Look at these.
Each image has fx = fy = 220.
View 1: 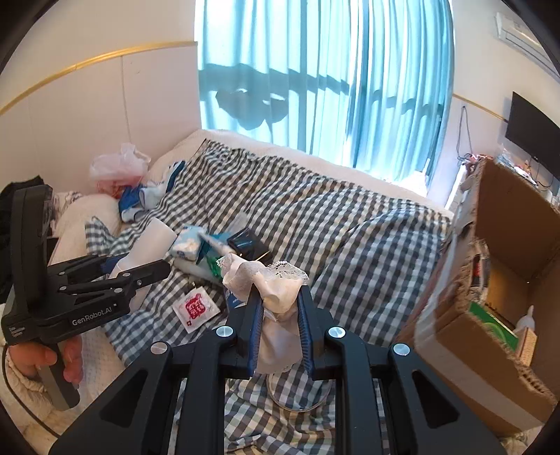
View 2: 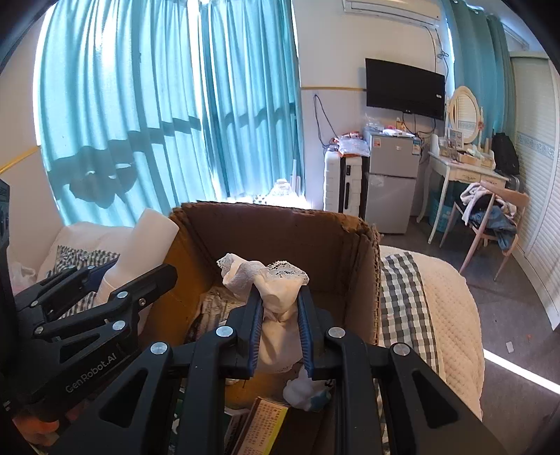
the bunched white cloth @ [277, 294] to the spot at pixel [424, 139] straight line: 2005 millimetres
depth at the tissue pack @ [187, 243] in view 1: 375 millimetres
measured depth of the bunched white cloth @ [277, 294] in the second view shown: 107 millimetres
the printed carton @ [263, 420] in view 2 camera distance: 136 millimetres
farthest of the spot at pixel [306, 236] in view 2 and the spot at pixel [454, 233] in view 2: The spot at pixel [454, 233] in view 2
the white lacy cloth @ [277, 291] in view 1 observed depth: 108 millimetres
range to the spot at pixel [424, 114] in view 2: 1286 millimetres
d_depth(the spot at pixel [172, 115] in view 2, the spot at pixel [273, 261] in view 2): 1136 millimetres
